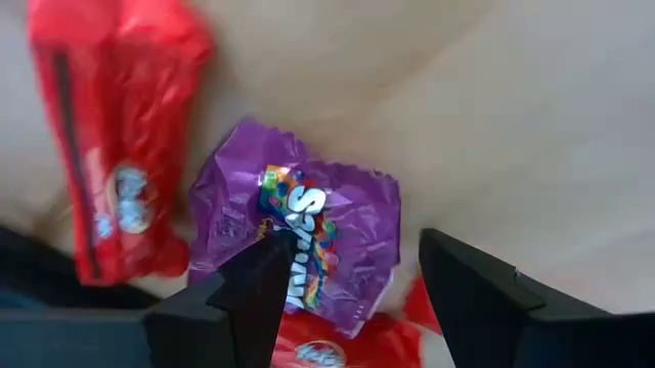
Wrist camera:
Query: Q: in the gripper's frame, how should the end effector translate to align with the purple candy packet @ (302,240)? Answer in a sentence.
Result: To aim the arm at the purple candy packet @ (302,240), jog it 1.8 cm to the left and 0.6 cm up.
Query: Where along the depth axis is the purple candy packet @ (302,240), counting from the camera? Answer in a sentence.
Result: The estimated depth of the purple candy packet @ (302,240) from the camera is 9.9 cm.
